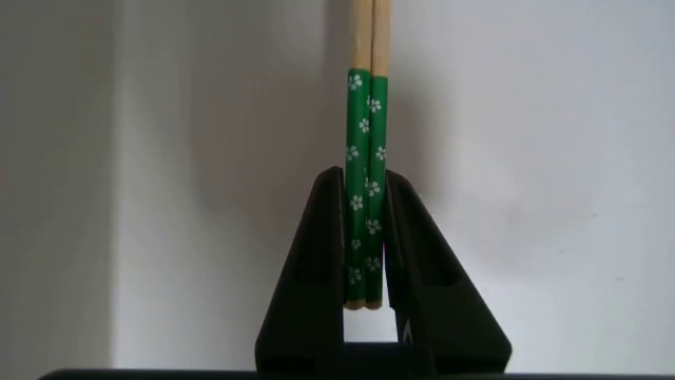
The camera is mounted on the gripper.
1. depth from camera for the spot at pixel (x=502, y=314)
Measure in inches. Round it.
It's 7 in away.
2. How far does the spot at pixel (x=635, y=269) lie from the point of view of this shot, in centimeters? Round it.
18 cm from the camera.
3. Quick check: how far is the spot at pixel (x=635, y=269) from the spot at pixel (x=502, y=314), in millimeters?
Roughly 72 mm in a straight line.
